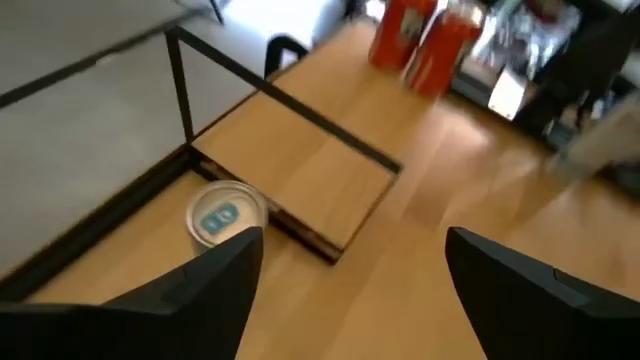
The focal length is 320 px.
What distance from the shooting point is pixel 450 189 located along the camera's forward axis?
1.501 feet

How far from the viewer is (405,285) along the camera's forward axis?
0.36 m

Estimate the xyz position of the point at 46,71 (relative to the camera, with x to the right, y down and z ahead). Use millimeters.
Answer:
(-1255, -508, 1453)

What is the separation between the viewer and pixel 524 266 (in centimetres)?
7.4

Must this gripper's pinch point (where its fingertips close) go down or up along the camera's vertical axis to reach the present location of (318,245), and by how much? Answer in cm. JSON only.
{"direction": "down", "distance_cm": 4.7}

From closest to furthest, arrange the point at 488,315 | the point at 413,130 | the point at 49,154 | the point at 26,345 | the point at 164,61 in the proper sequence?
the point at 26,345
the point at 488,315
the point at 413,130
the point at 49,154
the point at 164,61

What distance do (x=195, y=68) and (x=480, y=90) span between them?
4.644ft

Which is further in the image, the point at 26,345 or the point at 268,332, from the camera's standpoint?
the point at 268,332

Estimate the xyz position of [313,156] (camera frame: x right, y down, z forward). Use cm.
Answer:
(-1.1, -3.1, 37.4)

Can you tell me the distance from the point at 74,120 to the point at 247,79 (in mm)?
1452

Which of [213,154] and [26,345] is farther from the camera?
[213,154]

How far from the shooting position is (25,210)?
1.07 metres

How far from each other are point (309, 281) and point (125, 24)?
2036 millimetres

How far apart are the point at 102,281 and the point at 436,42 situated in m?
0.47

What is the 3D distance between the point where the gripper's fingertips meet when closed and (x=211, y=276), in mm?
52

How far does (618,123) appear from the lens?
0.42 m

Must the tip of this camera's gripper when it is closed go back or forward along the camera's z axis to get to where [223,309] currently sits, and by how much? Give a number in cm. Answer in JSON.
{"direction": "back", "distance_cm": 3.4}

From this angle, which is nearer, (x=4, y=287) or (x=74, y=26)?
(x=4, y=287)

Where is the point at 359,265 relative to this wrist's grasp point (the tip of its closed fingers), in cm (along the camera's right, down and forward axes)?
(3.1, 7.3, 25.1)

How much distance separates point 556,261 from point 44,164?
1.54 metres

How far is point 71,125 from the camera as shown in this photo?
129.0 centimetres

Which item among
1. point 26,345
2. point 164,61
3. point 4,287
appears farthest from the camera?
point 164,61

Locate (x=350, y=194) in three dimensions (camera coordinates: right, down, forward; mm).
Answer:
(30, 12, 356)

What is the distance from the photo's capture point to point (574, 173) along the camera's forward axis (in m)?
0.49

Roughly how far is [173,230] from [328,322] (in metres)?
0.18

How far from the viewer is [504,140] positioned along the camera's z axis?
1.806 ft

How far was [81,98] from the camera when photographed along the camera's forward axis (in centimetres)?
137.1
